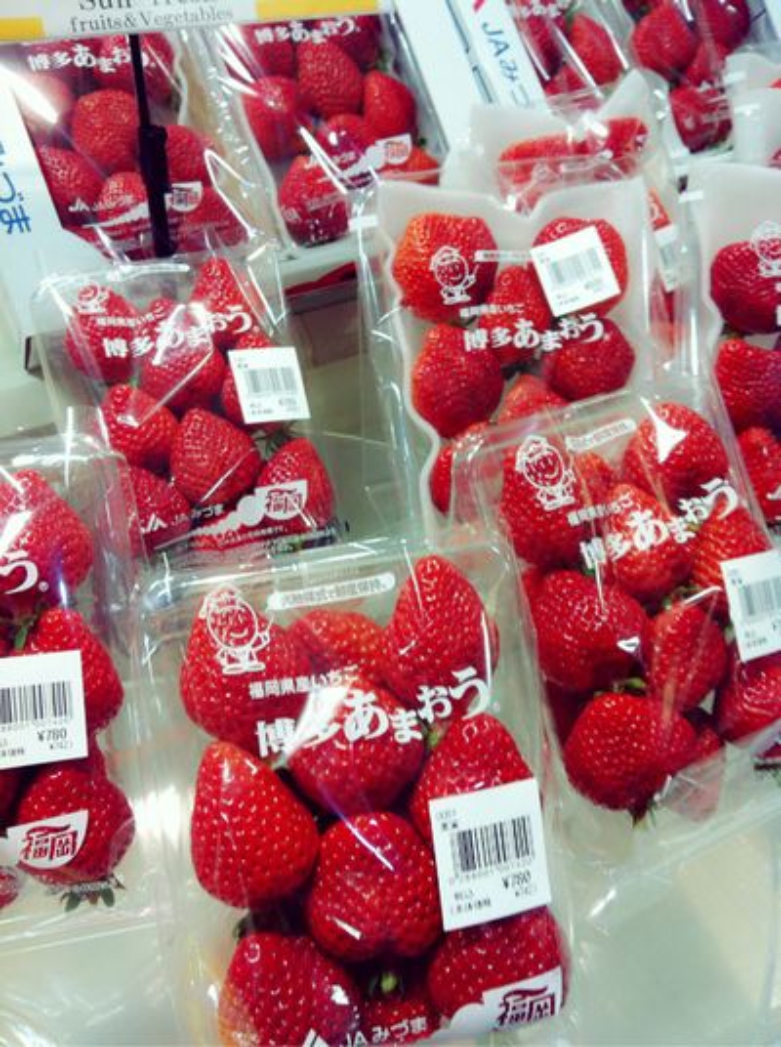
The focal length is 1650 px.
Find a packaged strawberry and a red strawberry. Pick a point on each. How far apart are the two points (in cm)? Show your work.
Packaged strawberry: at (358, 797), depth ≈ 49.6 cm
Red strawberry: at (258, 667), depth ≈ 50.5 cm
Gap in the image plane ≈ 4.9 cm
Depth gap = 50.5 - 49.6 = 0.9 cm
Straight-line distance = √(gap in the image plane² + depth gap²) = √(4.9² + 0.9²) = 5.0 cm
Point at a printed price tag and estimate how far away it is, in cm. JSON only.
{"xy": [491, 854], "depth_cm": 49.4}
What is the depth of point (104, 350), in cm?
64.9
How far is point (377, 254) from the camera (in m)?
0.693
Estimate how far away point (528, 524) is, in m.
0.567
